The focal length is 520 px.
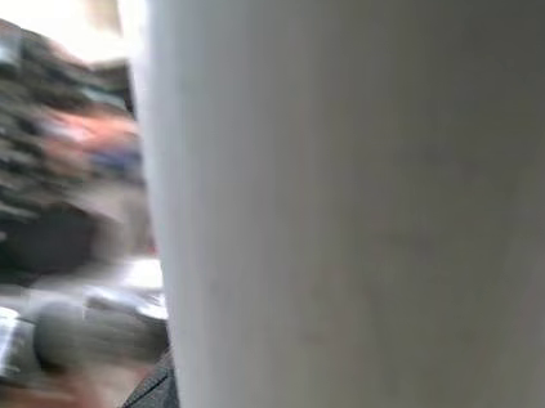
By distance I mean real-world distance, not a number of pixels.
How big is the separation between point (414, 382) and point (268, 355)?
0.015 meters

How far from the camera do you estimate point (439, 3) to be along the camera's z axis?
0.043m

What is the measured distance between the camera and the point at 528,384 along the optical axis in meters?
0.048

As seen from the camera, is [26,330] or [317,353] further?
[26,330]

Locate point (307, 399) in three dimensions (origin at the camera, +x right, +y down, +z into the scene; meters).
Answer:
(0.004, 0.020, 0.052)

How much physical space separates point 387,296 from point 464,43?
0.89 inches

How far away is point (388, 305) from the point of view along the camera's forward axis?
47 millimetres

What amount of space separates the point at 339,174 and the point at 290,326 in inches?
0.62

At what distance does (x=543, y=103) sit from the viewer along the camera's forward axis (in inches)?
1.70

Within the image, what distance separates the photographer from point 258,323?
0.052m

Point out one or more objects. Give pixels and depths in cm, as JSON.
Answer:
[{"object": "leg", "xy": [391, 258], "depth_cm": 4.6}]

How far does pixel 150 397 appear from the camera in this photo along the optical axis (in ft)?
0.252

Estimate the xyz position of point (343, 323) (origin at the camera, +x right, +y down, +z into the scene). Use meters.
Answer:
(0.007, 0.011, 0.049)

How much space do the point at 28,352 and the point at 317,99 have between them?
34.4 centimetres

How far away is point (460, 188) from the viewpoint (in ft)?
0.145

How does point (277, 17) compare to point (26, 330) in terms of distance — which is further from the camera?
point (26, 330)

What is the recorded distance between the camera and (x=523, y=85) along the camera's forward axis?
0.043 m
